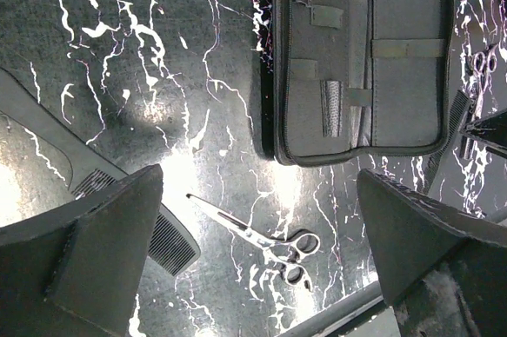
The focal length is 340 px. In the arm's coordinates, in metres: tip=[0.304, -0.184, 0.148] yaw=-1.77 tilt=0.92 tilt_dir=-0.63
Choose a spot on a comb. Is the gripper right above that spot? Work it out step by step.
Comb: at (173, 249)
Where the gripper would land: (176, 146)
Error right in the image ≈ -0.002 m
Error up in the image ≈ -0.084 m
Image right, in the arm's axes = (cos(yaw), sin(yaw)) = (cos(-1.77), sin(-1.77)) = (-0.198, -0.980)
Image up, in the arm's axes = (-sin(yaw), cos(yaw)) = (0.980, -0.198)
Move = error right × image right + error up × image up = -0.002 × (-0.198, -0.980) + (-0.084) × (0.980, -0.198) = (-0.082, 0.019) m
Goal = tip + move = (0.304, -0.184) + (-0.082, 0.019) = (0.222, -0.165) m
Length of the move = √((-0.082)² + 0.019²) = 0.084 m
Lined up (within 0.02 m)? 0.084 ≥ 0.02, so no
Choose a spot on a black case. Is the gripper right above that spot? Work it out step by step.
Black case: at (363, 26)
Where the gripper would land: (176, 146)
Error right in the image ≈ 0.184 m
Error up in the image ≈ 0.116 m
Image right, in the arm's axes = (cos(yaw), sin(yaw)) = (cos(-1.77), sin(-1.77)) = (-0.198, -0.980)
Image up, in the arm's axes = (-sin(yaw), cos(yaw)) = (0.980, -0.198)
Move = error right × image right + error up × image up = 0.184 × (-0.198, -0.980) + 0.116 × (0.980, -0.198) = (0.077, -0.203) m
Goal = tip + move = (0.304, -0.184) + (0.077, -0.203) = (0.381, -0.387) m
Length of the move = √(0.077² + (-0.203)²) = 0.217 m
Lined up (within 0.02 m)? 0.217 ≥ 0.02, so no
